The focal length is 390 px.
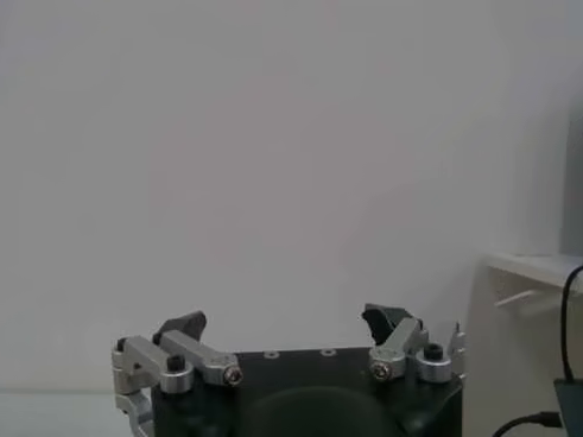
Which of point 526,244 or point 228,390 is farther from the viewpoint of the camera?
point 526,244

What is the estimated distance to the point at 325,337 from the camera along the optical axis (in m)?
0.571

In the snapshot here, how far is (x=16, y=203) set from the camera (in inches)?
20.25

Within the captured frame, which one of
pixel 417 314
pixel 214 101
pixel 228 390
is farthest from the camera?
pixel 417 314

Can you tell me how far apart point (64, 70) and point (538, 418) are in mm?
687

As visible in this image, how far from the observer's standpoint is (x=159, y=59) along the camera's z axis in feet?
1.701

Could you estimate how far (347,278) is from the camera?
56.6 centimetres

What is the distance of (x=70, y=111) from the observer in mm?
513

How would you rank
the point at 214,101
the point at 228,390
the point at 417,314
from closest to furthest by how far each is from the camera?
1. the point at 228,390
2. the point at 214,101
3. the point at 417,314

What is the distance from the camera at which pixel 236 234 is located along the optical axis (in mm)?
546

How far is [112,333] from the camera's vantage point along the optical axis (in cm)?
54.2

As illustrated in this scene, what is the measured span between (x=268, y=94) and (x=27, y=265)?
1.343 ft

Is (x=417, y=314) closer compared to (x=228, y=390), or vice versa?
(x=228, y=390)

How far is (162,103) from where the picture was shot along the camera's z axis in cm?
52.3

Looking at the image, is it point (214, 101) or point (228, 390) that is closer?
point (228, 390)

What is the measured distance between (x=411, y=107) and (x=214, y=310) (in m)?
0.394

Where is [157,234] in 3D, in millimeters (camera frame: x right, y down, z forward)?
(-187, 22, 536)

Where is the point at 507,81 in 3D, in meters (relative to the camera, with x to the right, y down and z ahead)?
(0.299, -0.190, 0.564)

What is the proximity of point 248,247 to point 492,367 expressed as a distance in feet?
1.302

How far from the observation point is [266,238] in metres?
0.550

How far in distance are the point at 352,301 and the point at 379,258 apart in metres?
0.072

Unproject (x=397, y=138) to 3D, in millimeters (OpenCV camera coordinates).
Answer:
(145, -111, 555)

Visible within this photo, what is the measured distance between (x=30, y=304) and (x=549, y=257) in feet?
2.380
